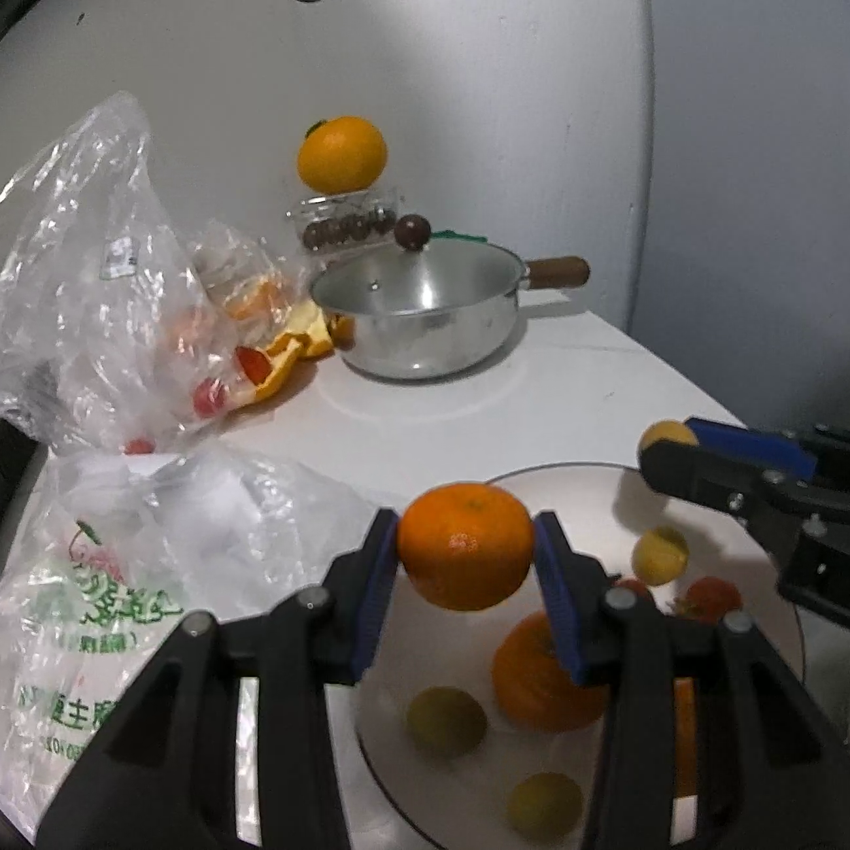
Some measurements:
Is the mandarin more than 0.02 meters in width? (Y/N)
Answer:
Y
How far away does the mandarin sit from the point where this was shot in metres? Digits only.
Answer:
0.100
